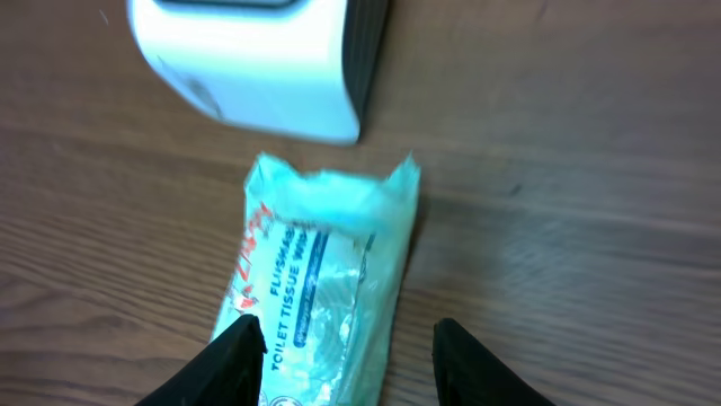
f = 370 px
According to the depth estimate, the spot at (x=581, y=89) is 5.8in from the camera.
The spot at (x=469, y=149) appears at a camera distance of 6.1in.
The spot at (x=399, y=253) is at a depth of 5.5in.
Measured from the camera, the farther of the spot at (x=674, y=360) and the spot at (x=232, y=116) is the spot at (x=232, y=116).
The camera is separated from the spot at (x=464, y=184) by 6.1in.
